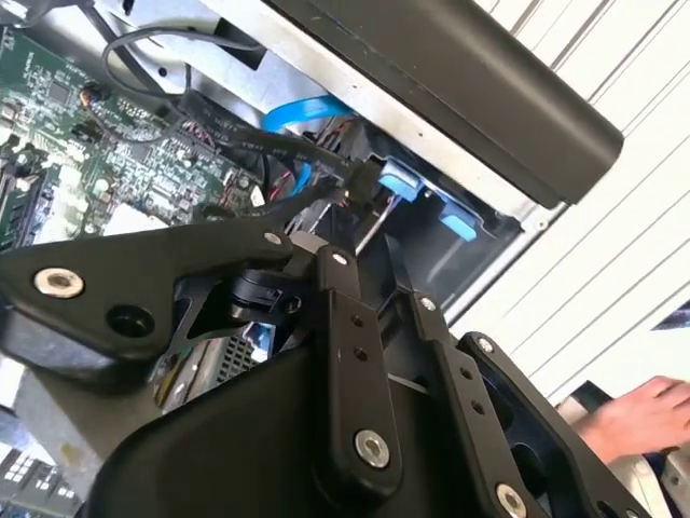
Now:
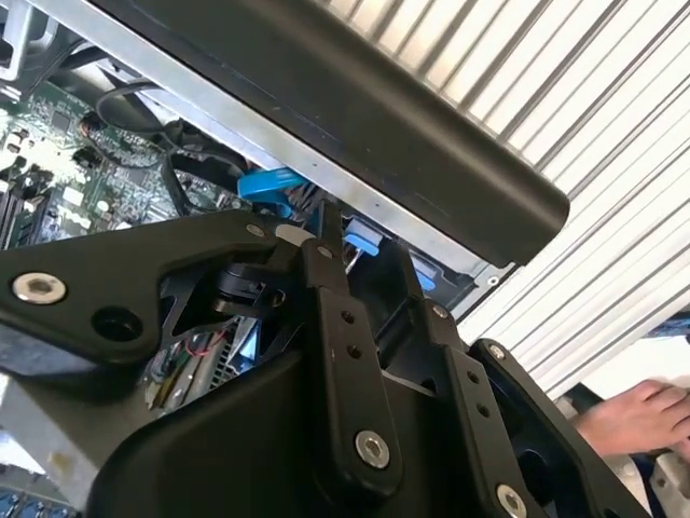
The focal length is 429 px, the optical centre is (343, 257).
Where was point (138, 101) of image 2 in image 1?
[142, 70]
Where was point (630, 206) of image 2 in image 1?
[648, 182]
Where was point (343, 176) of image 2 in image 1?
[385, 101]
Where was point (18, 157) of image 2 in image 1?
[12, 134]
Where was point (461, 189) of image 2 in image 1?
[513, 115]
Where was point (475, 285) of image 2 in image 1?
[522, 230]
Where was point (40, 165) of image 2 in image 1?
[35, 144]
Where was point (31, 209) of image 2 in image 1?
[24, 189]
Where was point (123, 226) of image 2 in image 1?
[123, 208]
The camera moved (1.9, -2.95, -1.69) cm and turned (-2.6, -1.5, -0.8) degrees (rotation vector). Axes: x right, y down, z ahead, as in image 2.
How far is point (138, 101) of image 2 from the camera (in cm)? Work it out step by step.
Same point in image 1: (142, 70)
Lens distortion: small
Without the rotation = (142, 70) rotated by (2.6, 1.5, 0.8) degrees = (154, 46)
Parallax in y = 46 − 101 = -55 px
Pixels from centre = 46 − 257 = -211 px
Depth = (focal length × move down − pixels from centre × move ahead) / parallax = (429 × (-2.95) − (-211) × (-1.69)) / (-55) = (-1265.55 − 356.59) / (-55) = -1622.14 / (-55) = 29.5 cm
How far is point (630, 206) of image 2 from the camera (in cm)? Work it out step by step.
Same point in image 1: (648, 182)
Lens distortion: small
Without the rotation = (648, 182) rotated by (2.6, 1.5, 0.8) degrees = (669, 165)
Parallax in y = 165 − 206 = -41 px
Pixels from centre = 165 − 257 = -92 px
Depth = (focal length × move down − pixels from centre × move ahead) / parallax = (429 × (-2.95) − (-92) × (-1.69)) / (-41) = (-1265.55 − 155.48) / (-41) = -1421.03 / (-41) = 34.7 cm
